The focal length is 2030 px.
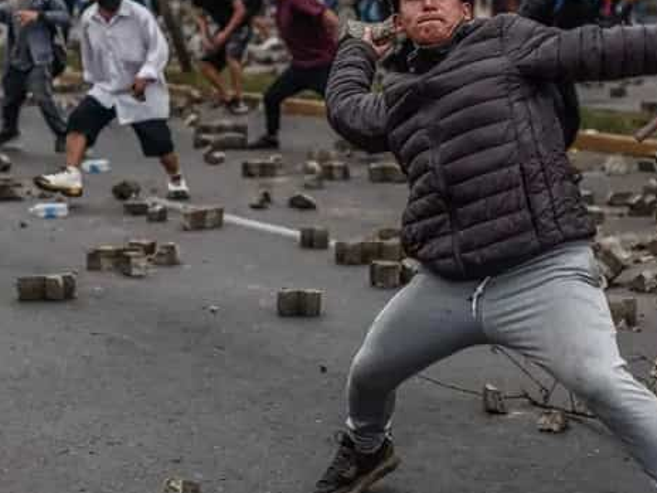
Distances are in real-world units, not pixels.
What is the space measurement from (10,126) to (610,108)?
5.58m

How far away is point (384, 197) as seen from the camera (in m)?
13.2

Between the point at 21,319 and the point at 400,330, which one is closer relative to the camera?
the point at 400,330

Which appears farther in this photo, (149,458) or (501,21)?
(149,458)

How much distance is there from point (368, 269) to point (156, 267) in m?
1.12

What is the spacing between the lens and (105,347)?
8.33 metres

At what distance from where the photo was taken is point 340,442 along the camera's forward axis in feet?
20.0

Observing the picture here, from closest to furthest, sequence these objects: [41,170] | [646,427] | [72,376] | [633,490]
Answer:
[646,427] → [633,490] → [72,376] → [41,170]

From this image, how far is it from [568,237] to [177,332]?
3702mm

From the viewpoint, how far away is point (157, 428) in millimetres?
6934

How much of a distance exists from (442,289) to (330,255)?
536cm

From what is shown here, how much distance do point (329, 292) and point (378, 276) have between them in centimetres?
25

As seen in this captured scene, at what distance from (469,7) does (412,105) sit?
1.05 feet

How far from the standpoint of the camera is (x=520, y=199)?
5.20m

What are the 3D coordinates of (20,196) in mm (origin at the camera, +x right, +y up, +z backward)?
(-2032, 332, -13452)

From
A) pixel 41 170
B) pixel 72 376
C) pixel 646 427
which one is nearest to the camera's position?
pixel 646 427

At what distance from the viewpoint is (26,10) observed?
54.2 ft

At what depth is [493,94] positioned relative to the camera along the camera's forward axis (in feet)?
17.2

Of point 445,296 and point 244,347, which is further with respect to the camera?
point 244,347

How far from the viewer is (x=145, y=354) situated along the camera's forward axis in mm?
8174

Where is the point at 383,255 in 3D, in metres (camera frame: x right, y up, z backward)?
(0.28, -0.05, -10.34)

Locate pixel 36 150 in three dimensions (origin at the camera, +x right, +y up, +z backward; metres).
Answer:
(-2.41, 0.79, -16.79)

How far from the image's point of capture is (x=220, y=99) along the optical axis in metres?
20.8
